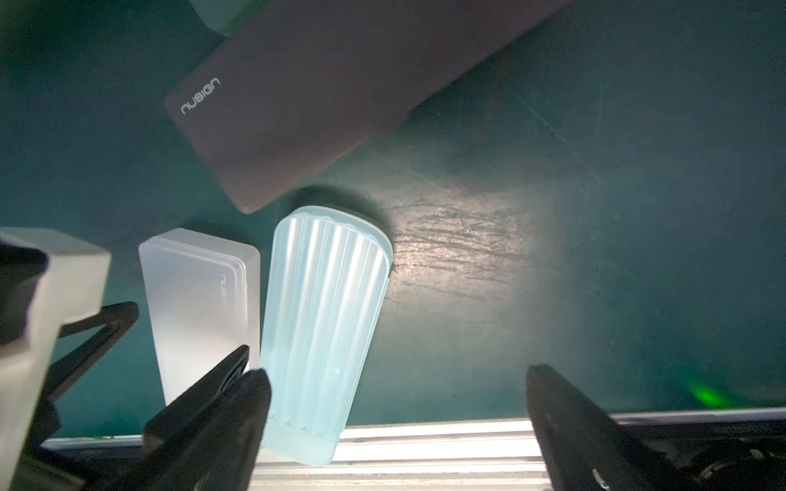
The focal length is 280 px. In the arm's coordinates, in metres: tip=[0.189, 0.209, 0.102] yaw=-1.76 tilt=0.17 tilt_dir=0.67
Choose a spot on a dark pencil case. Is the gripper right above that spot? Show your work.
Dark pencil case: at (340, 84)
Where the gripper would land: (412, 263)
Error right in the image ≈ -0.036 m
Error up in the image ≈ 0.097 m
Image right, in the arm's axes = (cos(yaw), sin(yaw)) = (cos(-1.76), sin(-1.76)) = (-0.188, -0.982)
Image up, in the arm's axes = (-sin(yaw), cos(yaw)) = (0.982, -0.188)
Move = error right * image right + error up * image up = -0.036 * (-0.188, -0.982) + 0.097 * (0.982, -0.188) = (0.102, 0.017) m
Goal = tip + move = (0.189, 0.209) + (0.102, 0.017) = (0.291, 0.226) m
Distance to move = sqrt(0.102^2 + 0.017^2) = 0.103 m
Lined up (within 0.02 m)? 0.103 >= 0.02, so no
